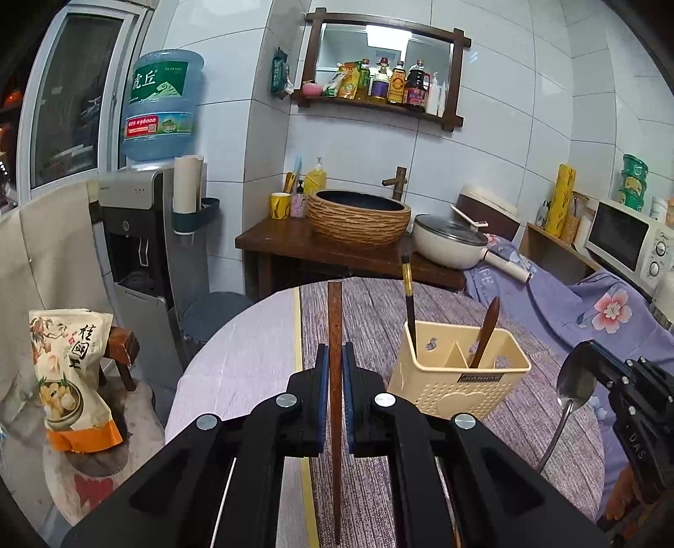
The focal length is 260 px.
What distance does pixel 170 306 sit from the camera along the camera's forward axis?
0.764 metres

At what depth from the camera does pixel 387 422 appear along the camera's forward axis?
66mm

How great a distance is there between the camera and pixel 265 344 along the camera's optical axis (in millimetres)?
413

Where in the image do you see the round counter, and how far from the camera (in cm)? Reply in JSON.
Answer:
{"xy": [236, 371], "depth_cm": 35.4}

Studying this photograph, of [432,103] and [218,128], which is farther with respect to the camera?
[432,103]

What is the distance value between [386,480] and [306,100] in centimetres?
127.9

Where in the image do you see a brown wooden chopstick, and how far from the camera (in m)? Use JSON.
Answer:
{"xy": [334, 337], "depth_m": 0.111}

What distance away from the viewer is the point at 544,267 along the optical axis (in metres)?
1.064

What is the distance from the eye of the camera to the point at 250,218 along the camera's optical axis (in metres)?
0.925

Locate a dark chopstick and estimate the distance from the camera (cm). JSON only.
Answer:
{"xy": [408, 304], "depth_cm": 25.4}

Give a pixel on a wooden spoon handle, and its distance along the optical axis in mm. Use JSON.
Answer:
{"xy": [486, 331], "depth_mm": 255}

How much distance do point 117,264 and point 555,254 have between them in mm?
1946

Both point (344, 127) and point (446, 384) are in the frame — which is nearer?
point (446, 384)

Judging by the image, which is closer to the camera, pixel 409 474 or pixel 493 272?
pixel 409 474

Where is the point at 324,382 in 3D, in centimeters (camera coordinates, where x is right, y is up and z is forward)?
(-0.5, -3.7, 9.1)

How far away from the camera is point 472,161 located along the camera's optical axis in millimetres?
1001

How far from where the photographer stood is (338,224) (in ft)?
2.667

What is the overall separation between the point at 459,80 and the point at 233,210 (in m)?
1.137

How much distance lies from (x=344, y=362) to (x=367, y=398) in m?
0.027

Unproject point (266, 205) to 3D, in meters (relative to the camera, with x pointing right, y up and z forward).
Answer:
(-0.301, 0.335, 1.044)

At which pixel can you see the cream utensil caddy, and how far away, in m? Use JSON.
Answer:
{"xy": [458, 381], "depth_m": 0.212}

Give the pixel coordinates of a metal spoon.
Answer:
(575, 389)

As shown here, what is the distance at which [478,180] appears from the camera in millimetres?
1038
